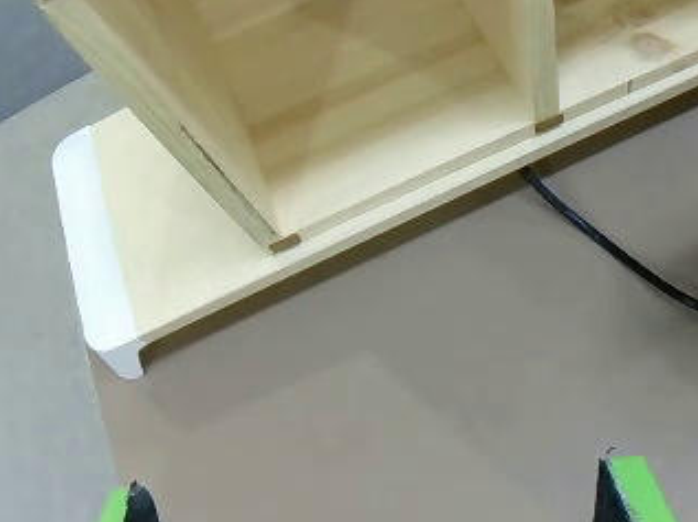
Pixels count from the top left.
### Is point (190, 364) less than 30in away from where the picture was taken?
yep

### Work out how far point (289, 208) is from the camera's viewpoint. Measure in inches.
Close to 20.9in.

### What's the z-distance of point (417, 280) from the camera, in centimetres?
The camera is 56.1cm from point (417, 280).

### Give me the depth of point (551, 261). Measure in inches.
Depth: 21.2in.

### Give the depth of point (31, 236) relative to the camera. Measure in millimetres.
Maybe 1393mm.

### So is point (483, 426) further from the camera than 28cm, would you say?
yep

